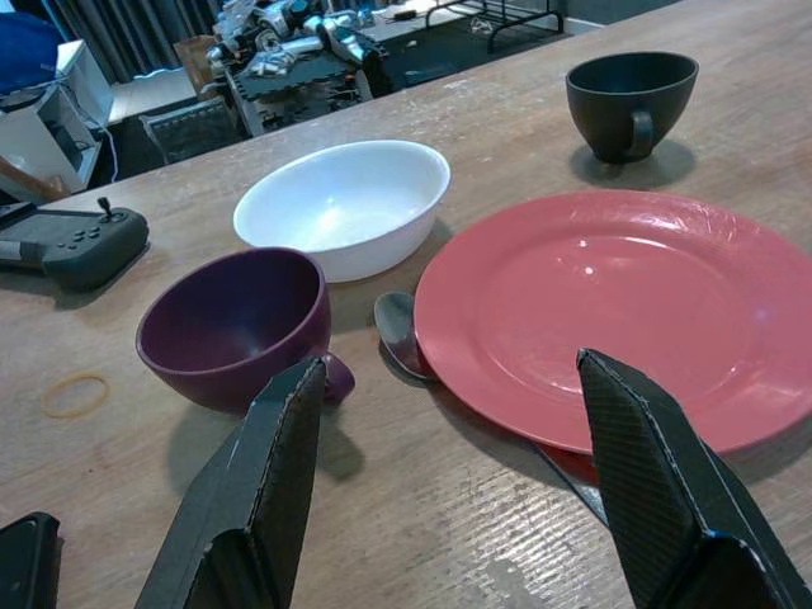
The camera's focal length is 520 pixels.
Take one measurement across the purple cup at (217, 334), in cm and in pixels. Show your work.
True span: about 9.6 cm
Edge pixels: (135, 346), (330, 319)
Span in the image = sqrt((330 - 135)^2 + (346 - 319)^2) = 197 px
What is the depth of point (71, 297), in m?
0.432
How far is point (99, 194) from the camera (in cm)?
59.3
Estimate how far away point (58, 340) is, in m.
0.388
